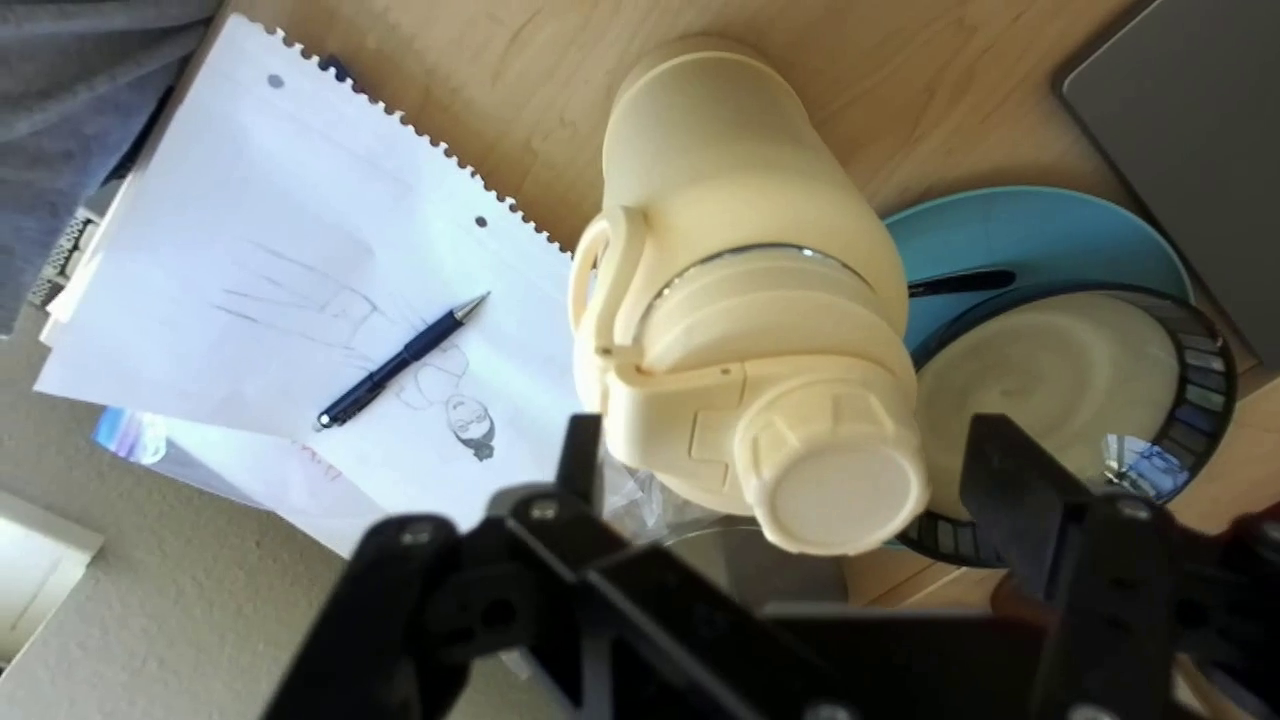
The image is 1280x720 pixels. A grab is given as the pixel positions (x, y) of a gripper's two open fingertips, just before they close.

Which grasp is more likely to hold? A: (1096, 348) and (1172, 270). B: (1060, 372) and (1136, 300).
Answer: A

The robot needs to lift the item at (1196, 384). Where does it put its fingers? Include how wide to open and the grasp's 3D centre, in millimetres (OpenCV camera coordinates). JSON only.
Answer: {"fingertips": [[1095, 348], [1175, 269]], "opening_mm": 55, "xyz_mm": [265, -28, 398]}

